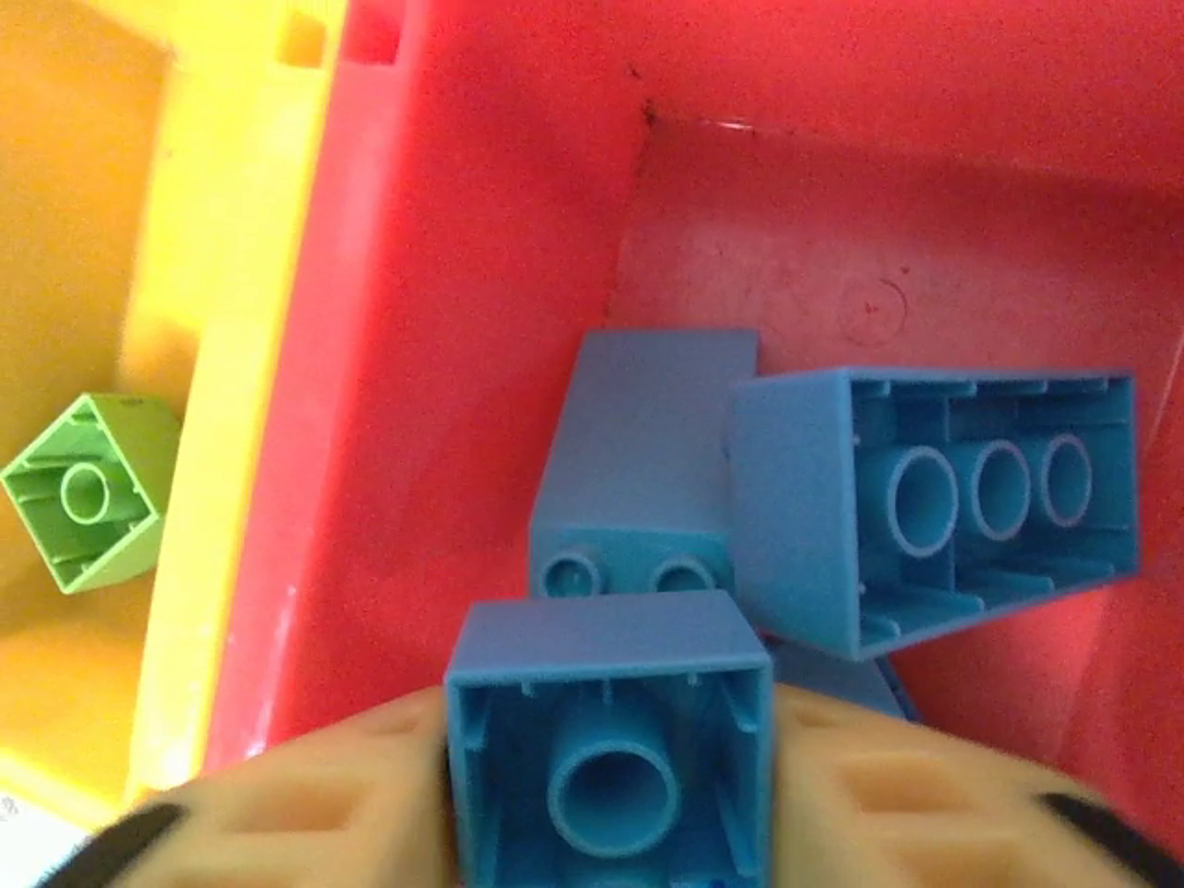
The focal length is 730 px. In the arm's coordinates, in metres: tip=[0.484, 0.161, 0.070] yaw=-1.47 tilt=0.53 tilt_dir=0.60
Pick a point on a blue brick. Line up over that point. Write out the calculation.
Blue brick: pixel (607, 740)
Going straight down, the gripper lands at: (606, 718)
Error right in the picture ≈ 0.007 m
Error up in the picture ≈ 0.006 m, ignoring height (the point only appears below the landing spot because of the viewpoint)
Picture right, in the arm's axes = (cos(yaw), sin(yaw)) = (cos(-1.47), sin(-1.47)) = (0.101, -0.995)
Picture up, in the arm's axes = (-sin(yaw), cos(yaw)) = (0.995, 0.101)
Move = error right × picture right + error up × picture up = 0.007 × (0.101, -0.995) + 0.006 × (0.995, 0.101) = (0.007, -0.006) m
New position = tip + move = (0.484, 0.161) + (0.007, -0.006) = (0.491, 0.155) m
Distance to move = √(0.007² + (-0.006)²) = 0.009 m
Lined up already (within 0.02 m)? 0.009 < 0.02, so yes
